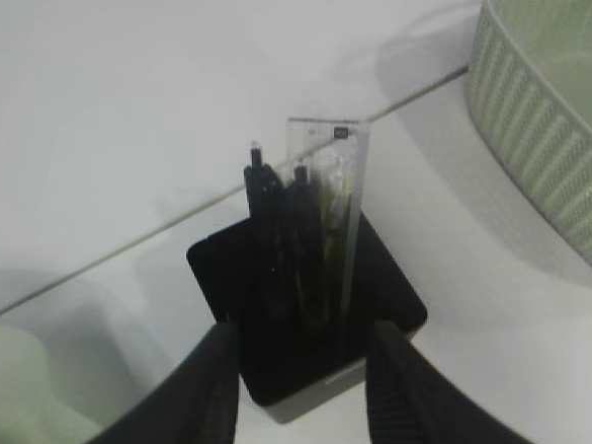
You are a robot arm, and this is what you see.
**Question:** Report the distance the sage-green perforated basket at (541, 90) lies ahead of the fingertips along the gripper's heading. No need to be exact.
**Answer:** Approximately 161 mm.

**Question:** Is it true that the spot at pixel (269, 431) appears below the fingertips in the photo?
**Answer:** Yes.

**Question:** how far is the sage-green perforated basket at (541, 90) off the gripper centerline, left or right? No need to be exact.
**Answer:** Right by 122 mm.

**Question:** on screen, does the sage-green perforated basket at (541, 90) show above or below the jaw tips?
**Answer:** Above.

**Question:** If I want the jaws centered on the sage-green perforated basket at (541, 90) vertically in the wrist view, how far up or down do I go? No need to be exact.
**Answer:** Up by 45 mm.

